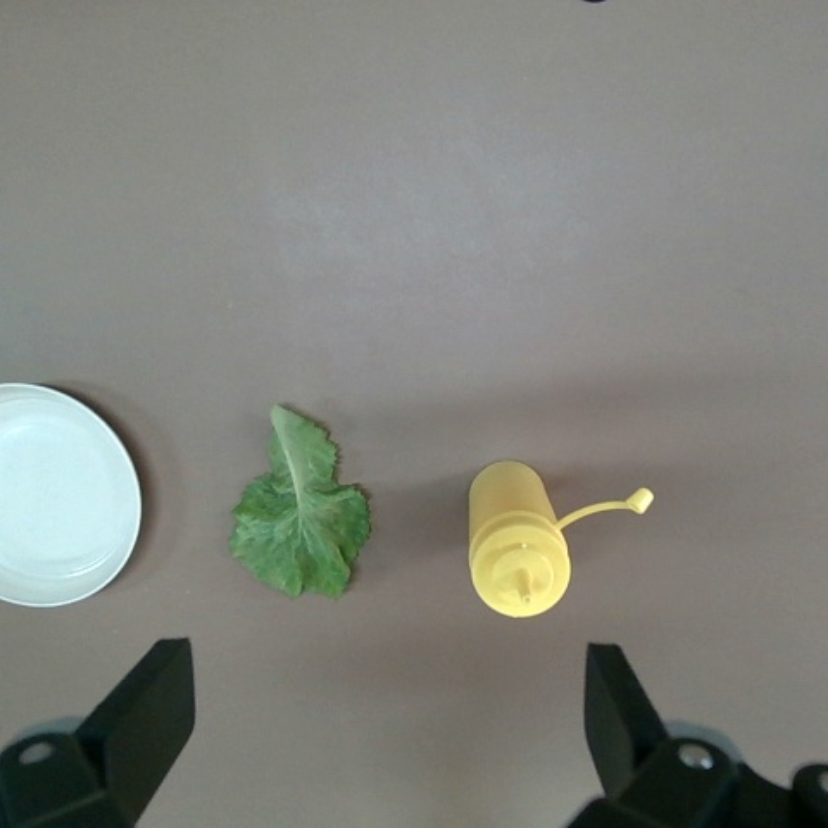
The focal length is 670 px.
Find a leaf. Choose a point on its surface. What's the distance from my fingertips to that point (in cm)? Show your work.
Where the fingertips would meet: pixel (396, 659), depth ≈ 16.4 cm
Leaf: pixel (304, 525), depth ≈ 56.8 cm
Ahead = object depth − fingertip depth = 56.8 − 16.4 = 40.4 cm
Right of the fingertips ≈ -10.5 cm
Down from the fingertips ≈ 3.3 cm
Straight-line distance = √(ahead² + right² + down²) = √(40.4² + (-10.5)² + 3.3²) = 41.9 cm
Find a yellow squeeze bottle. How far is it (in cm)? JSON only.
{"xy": [518, 559], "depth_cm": 40.2}
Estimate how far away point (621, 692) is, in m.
0.124
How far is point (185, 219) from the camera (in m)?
0.546
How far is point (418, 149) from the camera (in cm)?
52.7
